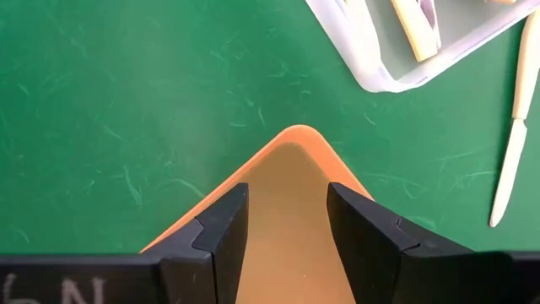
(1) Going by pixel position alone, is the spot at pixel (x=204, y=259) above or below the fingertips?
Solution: below
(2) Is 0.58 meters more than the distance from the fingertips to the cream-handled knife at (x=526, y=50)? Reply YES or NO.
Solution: YES
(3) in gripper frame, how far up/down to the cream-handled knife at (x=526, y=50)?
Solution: 0.055 meters up
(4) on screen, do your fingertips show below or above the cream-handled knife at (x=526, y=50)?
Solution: below
